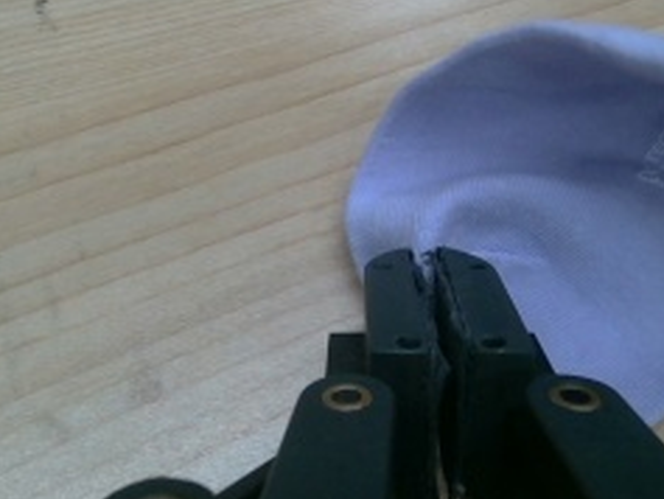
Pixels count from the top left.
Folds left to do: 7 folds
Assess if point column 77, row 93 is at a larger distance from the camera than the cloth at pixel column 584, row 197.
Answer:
Yes.
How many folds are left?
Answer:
There are 7 folds left to do.
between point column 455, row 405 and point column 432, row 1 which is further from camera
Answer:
Point column 432, row 1.
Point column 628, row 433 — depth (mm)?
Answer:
62mm.
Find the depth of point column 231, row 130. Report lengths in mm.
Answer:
138mm.
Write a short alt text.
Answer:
A black gripper pinches the edge of a light purple fabric item on a wooden surface.
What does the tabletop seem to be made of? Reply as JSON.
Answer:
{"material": "wood"}
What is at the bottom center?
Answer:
A black robotic gripper
